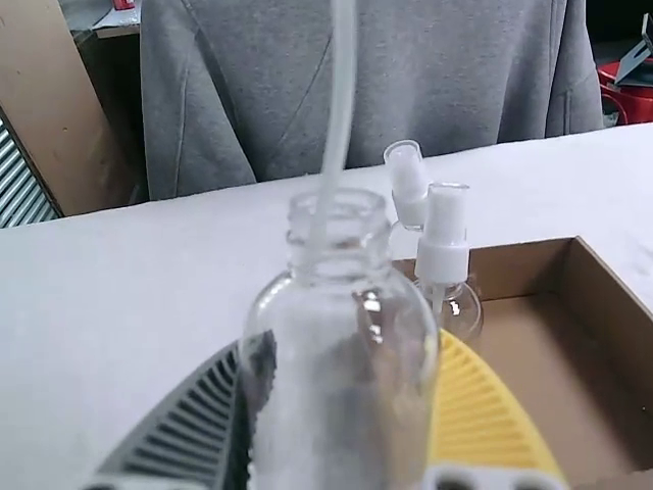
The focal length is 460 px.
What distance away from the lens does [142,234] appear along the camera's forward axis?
0.456m

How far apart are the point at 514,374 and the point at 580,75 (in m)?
0.420

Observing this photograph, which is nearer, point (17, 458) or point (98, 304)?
point (17, 458)

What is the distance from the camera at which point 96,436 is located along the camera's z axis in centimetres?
28.7

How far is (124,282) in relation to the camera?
0.401m

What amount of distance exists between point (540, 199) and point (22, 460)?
18.33 inches

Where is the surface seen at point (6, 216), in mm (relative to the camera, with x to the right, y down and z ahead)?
(-589, -49, 836)

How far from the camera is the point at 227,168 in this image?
0.542m

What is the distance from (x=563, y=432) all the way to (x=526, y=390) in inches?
1.21

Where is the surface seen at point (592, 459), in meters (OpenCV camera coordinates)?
(0.141, 0.117, 0.250)

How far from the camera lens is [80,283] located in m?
0.410

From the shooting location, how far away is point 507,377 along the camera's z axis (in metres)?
0.295

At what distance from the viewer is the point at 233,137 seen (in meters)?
0.527

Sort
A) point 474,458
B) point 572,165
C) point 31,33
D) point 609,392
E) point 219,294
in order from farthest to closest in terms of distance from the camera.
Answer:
point 31,33 → point 572,165 → point 219,294 → point 609,392 → point 474,458

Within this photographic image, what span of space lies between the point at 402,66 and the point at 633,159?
10.59 inches

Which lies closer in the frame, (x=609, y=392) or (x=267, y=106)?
(x=609, y=392)

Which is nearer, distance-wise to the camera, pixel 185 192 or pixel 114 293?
pixel 114 293

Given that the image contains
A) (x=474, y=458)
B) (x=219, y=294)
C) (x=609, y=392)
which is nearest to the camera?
(x=474, y=458)

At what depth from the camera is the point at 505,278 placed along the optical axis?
0.345 m

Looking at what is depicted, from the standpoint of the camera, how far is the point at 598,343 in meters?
0.308

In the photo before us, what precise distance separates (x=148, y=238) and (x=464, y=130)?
1.224 feet

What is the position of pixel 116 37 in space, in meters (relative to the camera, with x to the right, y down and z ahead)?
(-0.686, -0.658, 1.474)

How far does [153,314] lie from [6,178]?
2.284ft
